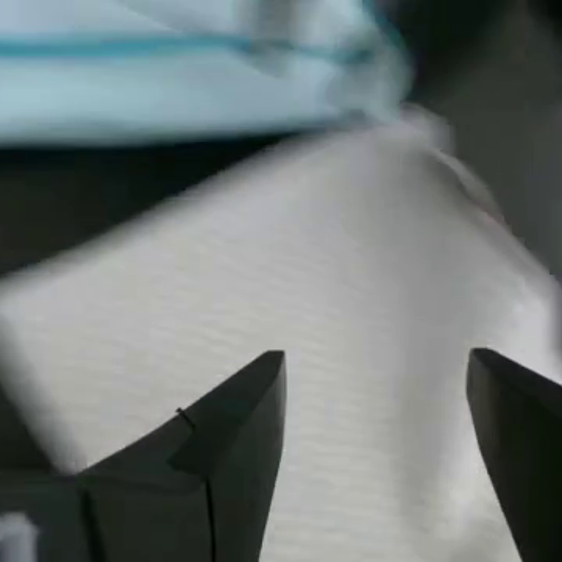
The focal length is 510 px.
Prompt: Would turning the camera left reduce the error in centring the light blue towel @ (7,71)?
Response: Yes.

Prompt: If this photo were cropped to just its right half, would most of the light blue towel @ (7,71) survive the crop?
Response: No.

